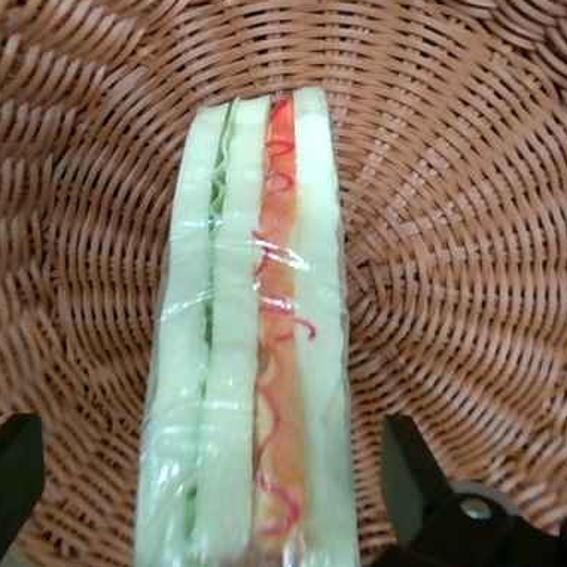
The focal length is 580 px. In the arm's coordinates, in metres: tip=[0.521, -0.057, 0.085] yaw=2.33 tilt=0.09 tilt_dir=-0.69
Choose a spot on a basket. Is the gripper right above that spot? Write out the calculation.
Basket: pixel (515, 37)
Where the gripper would land: (217, 423)
Error right in the image ~ 0.097 m
Error up in the image ~ 0.112 m
Image right, in the arm's axes = (cos(yaw), sin(yaw)) = (cos(2.33), sin(2.33)) = (-0.688, 0.725)
Image up, in the arm's axes = (-sin(yaw), cos(yaw)) = (-0.725, -0.688)
Move = error right * image right + error up * image up = 0.097 * (-0.688, 0.725) + 0.112 * (-0.725, -0.688) = (-0.148, -0.007) m
Goal = tip + move = (0.521, -0.057) + (-0.148, -0.007) = (0.373, -0.064) m
Distance to move = sqrt((-0.148)**2 + (-0.007)**2) = 0.148 m
Lined up (within 0.02 m)? 0.148 >= 0.02, so no
